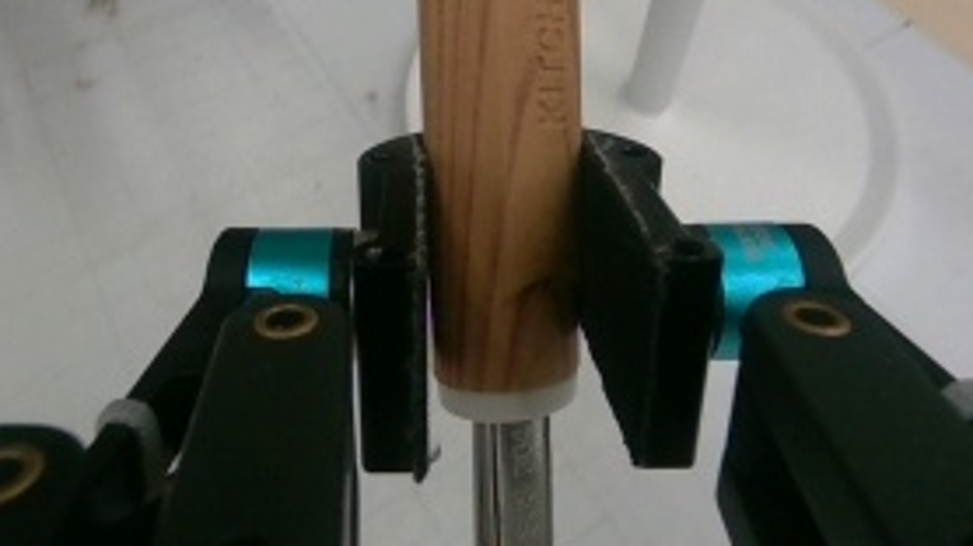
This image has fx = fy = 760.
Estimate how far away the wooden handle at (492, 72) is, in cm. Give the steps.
Physical size ≈ 2.1 cm
Edges: (420, 74), (578, 70)
Apparent size = √((578 - 420)² + (74 - 70)²) = 158 px
Depth = focal length · physical size / apparent size = 760 · 2.1 / 158 = 10.1 cm
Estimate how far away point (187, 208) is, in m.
0.31
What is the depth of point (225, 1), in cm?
38.5
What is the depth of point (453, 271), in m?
0.10
